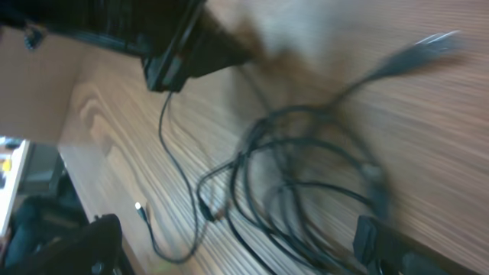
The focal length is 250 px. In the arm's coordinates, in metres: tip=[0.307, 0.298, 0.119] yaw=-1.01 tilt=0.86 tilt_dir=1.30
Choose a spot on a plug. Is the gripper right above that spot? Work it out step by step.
Plug: at (437, 45)
Spot straight below the gripper: (343, 203)
Offset right in the picture ≈ 0.070 m
Offset up in the picture ≈ 0.110 m
Picture right, in the arm's axes = (cos(yaw), sin(yaw)) = (cos(-1.01), sin(-1.01)) = (0.532, -0.847)
Picture up, in the arm's axes = (-sin(yaw), cos(yaw)) = (0.847, 0.532)
Move = offset right * picture right + offset up * picture up = 0.070 * (0.532, -0.847) + 0.110 * (0.847, 0.532) = (0.130, -0.001) m
Target = tip + move = (0.307, 0.298) + (0.130, -0.001) = (0.437, 0.297) m
Distance to move = sqrt(0.130^2 + (-0.001)^2) = 0.130 m
Lined up (within 0.02 m)? 0.130 >= 0.02, so no
